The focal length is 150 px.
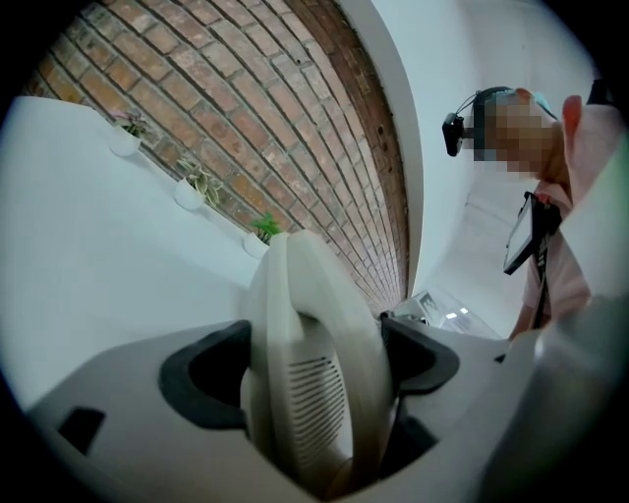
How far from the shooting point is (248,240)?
29.9cm

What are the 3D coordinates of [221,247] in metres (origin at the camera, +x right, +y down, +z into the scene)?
(-0.166, -0.006, 0.238)

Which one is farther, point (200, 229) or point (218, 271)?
point (200, 229)

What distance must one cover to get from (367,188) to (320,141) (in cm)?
28.9

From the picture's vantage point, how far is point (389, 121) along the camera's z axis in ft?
1.462

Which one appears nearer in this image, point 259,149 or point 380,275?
point 259,149

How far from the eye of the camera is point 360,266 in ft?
2.941

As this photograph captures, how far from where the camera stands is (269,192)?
39.1 cm

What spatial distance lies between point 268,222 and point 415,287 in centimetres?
228.9

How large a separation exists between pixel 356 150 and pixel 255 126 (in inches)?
13.59

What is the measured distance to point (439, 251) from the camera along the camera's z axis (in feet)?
5.600

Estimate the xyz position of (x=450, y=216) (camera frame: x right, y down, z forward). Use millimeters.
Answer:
(1394, -349, 1195)

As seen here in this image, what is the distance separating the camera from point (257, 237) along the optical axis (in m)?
0.294

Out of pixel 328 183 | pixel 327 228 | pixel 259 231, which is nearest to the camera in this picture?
pixel 259 231

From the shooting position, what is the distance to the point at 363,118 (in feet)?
1.304

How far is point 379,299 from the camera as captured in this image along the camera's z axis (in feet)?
5.202

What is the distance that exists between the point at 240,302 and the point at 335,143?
497mm

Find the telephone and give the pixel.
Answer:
(314, 363)
